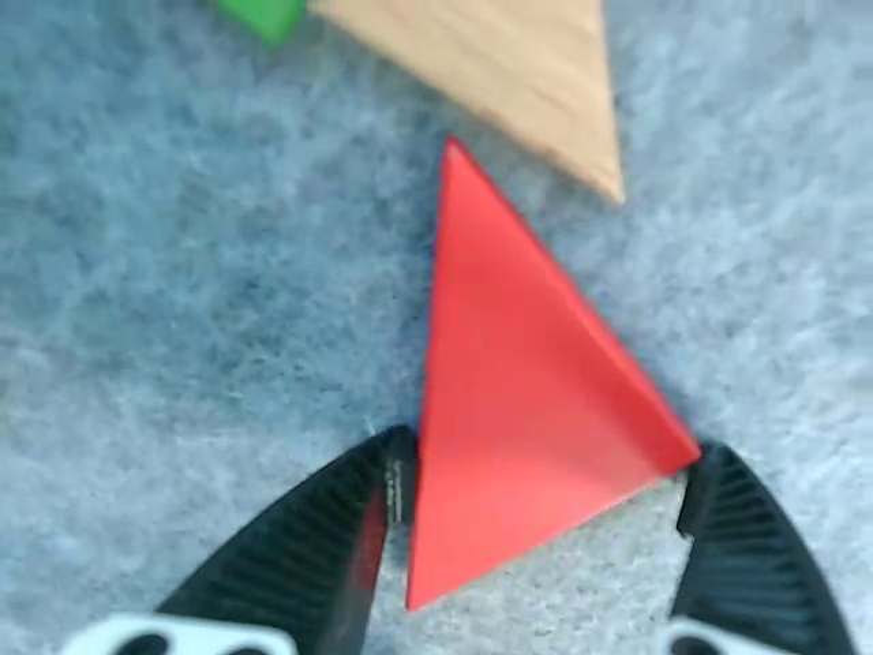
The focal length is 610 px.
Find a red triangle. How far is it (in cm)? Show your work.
Pixel: (547, 429)
Endpoints: (427, 374), (659, 394)
Span in the image = sqrt((659 - 427)^2 + (394 - 374)^2) = 233 px
Actual span ≈ 3.9 cm
Depth = focal length * actual span / span in the image = 610 * 3.9 / 233 = 10.2 cm
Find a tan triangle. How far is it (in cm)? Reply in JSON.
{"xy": [523, 62], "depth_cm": 7.7}
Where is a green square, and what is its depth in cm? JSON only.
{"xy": [270, 19], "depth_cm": 7.6}
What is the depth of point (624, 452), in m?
0.107
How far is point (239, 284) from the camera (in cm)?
10.3
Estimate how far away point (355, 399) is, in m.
0.113
